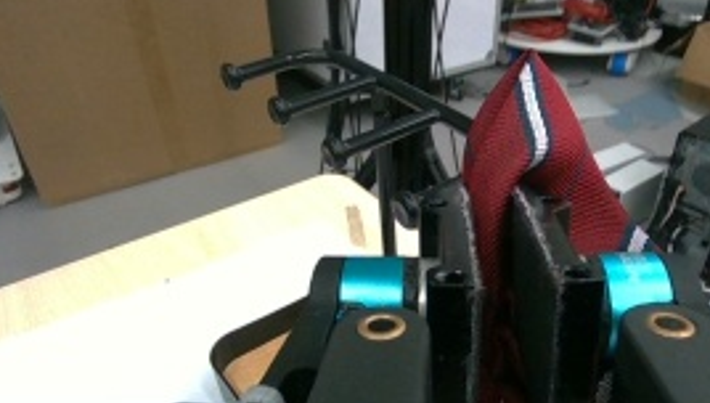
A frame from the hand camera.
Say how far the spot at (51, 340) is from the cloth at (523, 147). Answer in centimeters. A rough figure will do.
About 39 cm, straight-line.
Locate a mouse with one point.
There isn't a mouse in this view.
